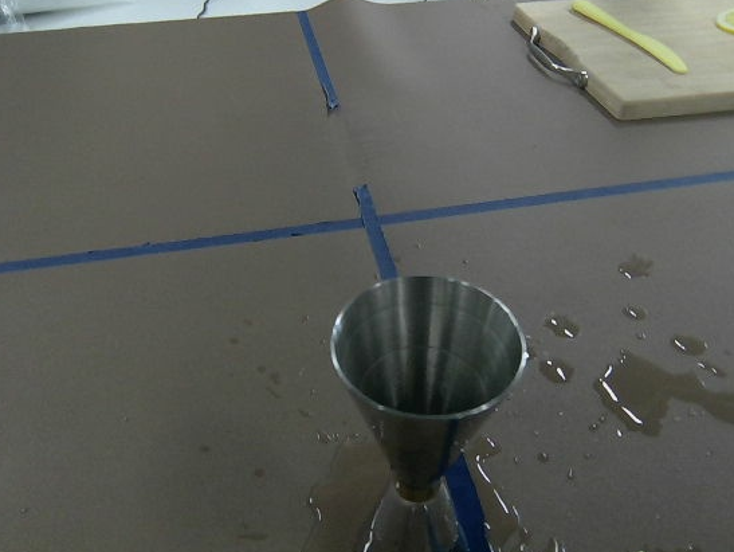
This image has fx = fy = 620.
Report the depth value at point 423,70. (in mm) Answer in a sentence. Point 423,70 is at a depth of 553 millimeters.
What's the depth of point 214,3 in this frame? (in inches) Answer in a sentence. In camera coordinates, point 214,3 has a depth of 40.4 inches.
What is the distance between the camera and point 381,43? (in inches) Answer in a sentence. The range from the camera to point 381,43 is 23.8 inches.
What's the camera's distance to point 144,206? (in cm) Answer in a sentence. Along the camera's viewing axis, point 144,206 is 40.1 centimeters out.
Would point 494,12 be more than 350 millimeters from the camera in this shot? Yep.
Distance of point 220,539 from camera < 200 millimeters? Nope.
